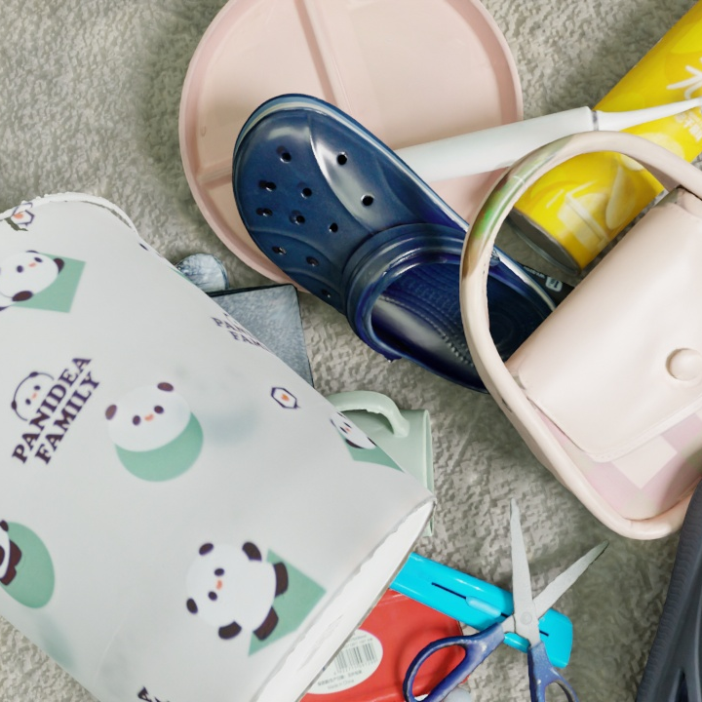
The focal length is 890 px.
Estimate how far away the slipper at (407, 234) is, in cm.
55.2
